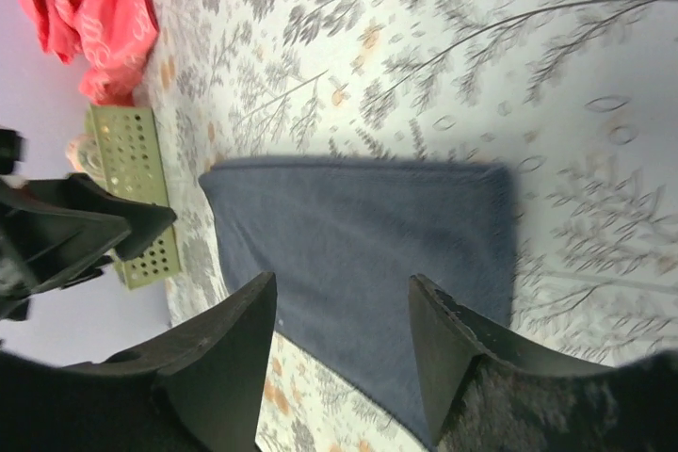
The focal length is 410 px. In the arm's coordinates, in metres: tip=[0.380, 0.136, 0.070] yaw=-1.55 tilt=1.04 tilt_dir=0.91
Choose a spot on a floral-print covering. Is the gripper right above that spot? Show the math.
Floral-print covering: pixel (579, 89)
Going straight down, the gripper lands at: (460, 242)
Offset right in the picture ≈ 0.043 m
Offset up in the picture ≈ 0.066 m
Picture right, in the arm's axes = (cos(yaw), sin(yaw)) = (cos(-1.55), sin(-1.55)) = (0.021, -1.000)
Picture up, in the arm's axes = (-sin(yaw), cos(yaw)) = (1.000, 0.021)
Move = offset right × picture right + offset up × picture up = 0.043 × (0.021, -1.000) + 0.066 × (1.000, 0.021) = (0.067, -0.042) m
New position = tip + move = (0.380, 0.136) + (0.067, -0.042) = (0.447, 0.094) m
Length of the move = √(0.067² + (-0.042)²) = 0.079 m
Lined up (within 0.02 m)? 0.079 ≥ 0.02, so no
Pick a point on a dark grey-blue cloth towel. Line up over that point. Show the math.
Dark grey-blue cloth towel: pixel (347, 225)
Going straight down, the gripper lands at: (460, 242)
Offset right in the picture ≈ -0.085 m
Offset up in the picture ≈ -0.012 m, ignoring height (the point only appears above the landing spot because of the viewpoint)
Picture right, in the arm's axes = (cos(yaw), sin(yaw)) = (cos(-1.55), sin(-1.55)) = (0.021, -1.000)
Picture up, in the arm's axes = (-sin(yaw), cos(yaw)) = (1.000, 0.021)
Move = offset right × picture right + offset up × picture up = -0.085 × (0.021, -1.000) + (-0.012) × (1.000, 0.021) = (-0.014, 0.085) m
New position = tip + move = (0.380, 0.136) + (-0.014, 0.085) = (0.366, 0.221) m
Length of the move = √((-0.014)² + 0.085²) = 0.086 m
Lined up before moving (within 0.02 m)? 0.086 ≥ 0.02, so no
